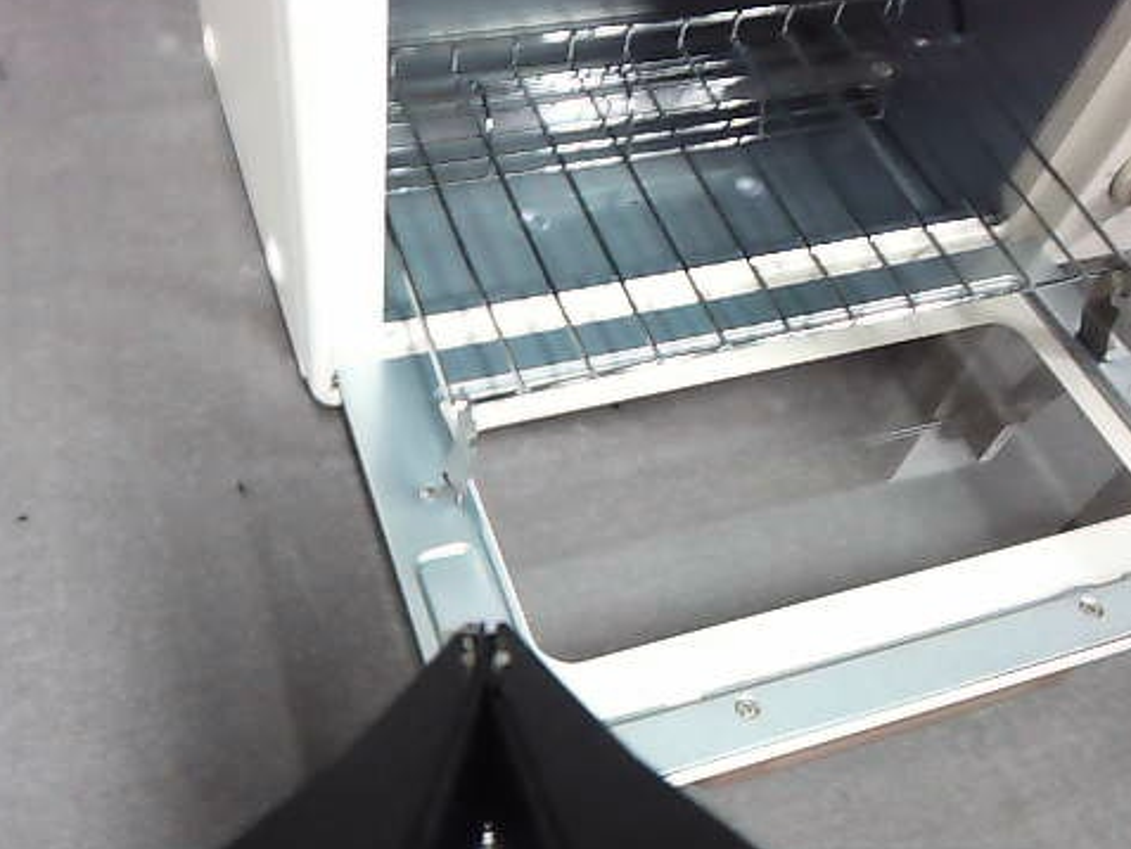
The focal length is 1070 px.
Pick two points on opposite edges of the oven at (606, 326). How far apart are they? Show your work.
Real size ~ 30.6 cm
Endpoints: (288, 326), (1122, 326)
Size in pixels = 1122 - 288 = 834 px
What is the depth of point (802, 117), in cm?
49.3
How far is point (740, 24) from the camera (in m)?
0.492
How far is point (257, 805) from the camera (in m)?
0.322
